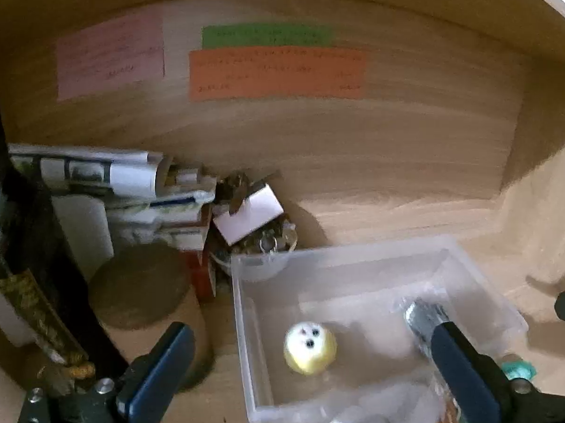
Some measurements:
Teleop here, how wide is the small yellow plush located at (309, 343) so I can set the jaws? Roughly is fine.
45 millimeters
